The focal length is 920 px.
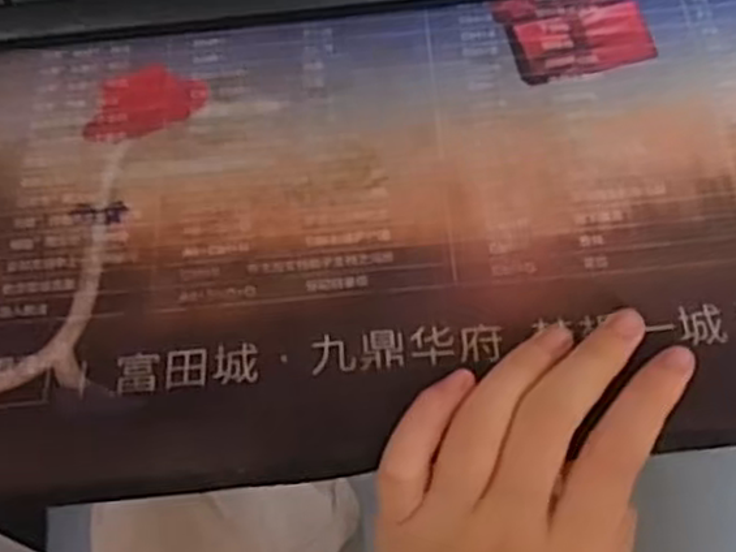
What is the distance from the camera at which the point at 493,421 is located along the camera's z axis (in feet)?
0.894

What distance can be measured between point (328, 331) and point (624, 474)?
0.334 feet

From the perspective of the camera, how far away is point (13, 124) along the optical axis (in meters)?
0.356

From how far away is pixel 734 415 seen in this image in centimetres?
27.7

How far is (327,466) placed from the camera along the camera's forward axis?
0.283 m

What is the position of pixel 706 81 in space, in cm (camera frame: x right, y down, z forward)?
(12.6, -7.3, 33.8)

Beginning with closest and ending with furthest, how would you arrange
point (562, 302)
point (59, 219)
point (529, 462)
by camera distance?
point (529, 462), point (562, 302), point (59, 219)

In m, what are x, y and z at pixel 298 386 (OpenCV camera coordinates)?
(-0.022, 0.035, 0.293)

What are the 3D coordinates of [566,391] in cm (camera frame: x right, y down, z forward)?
(5.9, 3.4, 27.2)

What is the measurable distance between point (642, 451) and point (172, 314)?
0.156 m

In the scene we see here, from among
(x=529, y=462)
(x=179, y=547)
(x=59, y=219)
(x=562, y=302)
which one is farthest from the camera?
(x=179, y=547)

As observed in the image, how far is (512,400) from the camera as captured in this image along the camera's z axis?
27.1 cm

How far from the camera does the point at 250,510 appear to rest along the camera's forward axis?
0.541 metres

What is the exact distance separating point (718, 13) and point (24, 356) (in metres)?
0.285

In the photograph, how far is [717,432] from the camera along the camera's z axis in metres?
0.277

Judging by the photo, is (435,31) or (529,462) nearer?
(529,462)

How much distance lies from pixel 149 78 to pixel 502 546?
0.220 meters

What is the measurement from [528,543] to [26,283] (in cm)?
18.8

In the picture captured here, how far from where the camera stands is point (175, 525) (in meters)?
0.514

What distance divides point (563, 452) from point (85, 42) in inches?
9.61

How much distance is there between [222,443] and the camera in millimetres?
288

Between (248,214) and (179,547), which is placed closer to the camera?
(248,214)

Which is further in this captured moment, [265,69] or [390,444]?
[265,69]
